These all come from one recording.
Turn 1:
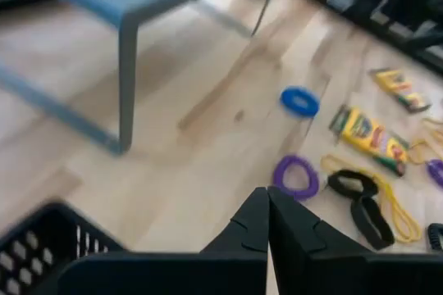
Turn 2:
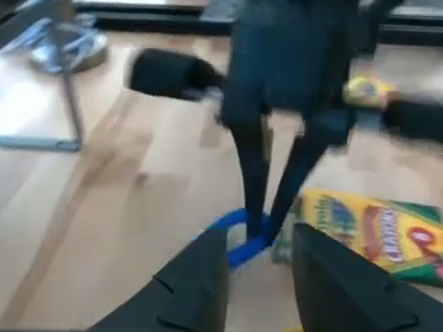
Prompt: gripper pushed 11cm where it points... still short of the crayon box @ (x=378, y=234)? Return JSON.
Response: {"estimate": true}

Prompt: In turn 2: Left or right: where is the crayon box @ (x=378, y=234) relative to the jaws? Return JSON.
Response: {"estimate": "right"}

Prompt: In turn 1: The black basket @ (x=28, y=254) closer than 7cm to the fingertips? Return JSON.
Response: {"estimate": false}

